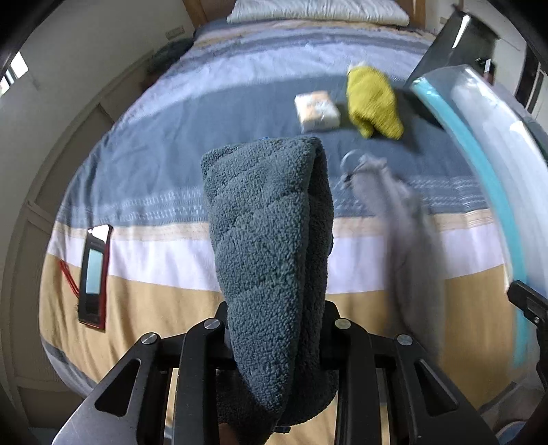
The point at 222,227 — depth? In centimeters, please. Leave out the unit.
7.7
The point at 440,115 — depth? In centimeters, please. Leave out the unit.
22.1
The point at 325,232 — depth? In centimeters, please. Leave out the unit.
7.8
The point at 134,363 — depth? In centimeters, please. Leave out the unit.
5.1
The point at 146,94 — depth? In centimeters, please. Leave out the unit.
54.4
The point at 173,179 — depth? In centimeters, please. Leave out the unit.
27.8
